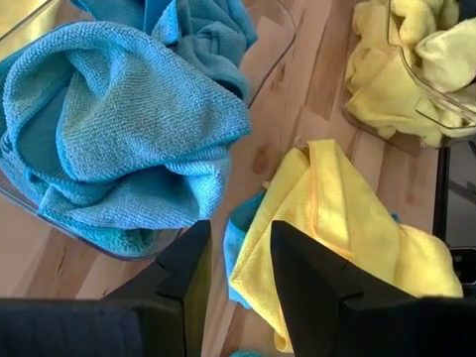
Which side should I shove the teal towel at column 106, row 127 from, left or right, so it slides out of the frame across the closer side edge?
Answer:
Right
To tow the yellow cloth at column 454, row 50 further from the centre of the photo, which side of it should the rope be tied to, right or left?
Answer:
Right
